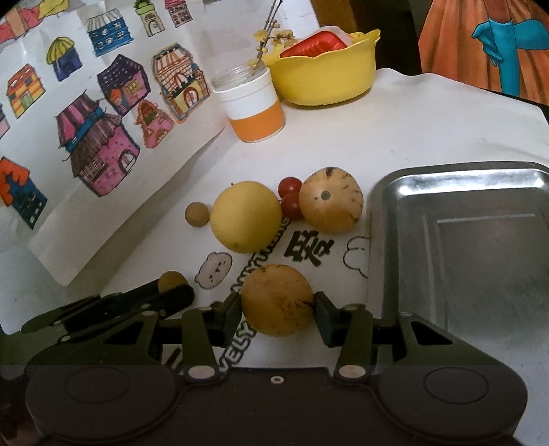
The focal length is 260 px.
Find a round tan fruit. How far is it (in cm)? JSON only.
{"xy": [277, 294], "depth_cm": 12.8}
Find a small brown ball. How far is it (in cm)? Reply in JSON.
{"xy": [197, 214], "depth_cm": 25.9}
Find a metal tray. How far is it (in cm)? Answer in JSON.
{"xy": [460, 236], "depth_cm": 15.8}
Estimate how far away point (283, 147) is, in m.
0.32
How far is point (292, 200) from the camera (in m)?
0.22
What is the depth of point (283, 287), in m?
0.13
